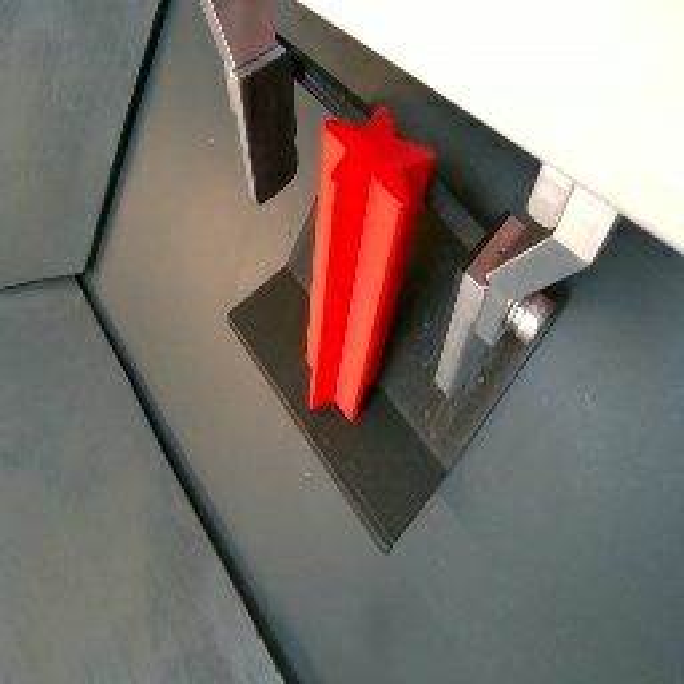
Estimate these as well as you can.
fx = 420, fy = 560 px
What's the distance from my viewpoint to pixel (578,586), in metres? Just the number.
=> 0.171
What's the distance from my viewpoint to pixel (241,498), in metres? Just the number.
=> 0.275
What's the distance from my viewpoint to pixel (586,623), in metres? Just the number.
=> 0.171
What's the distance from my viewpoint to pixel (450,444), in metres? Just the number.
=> 0.190
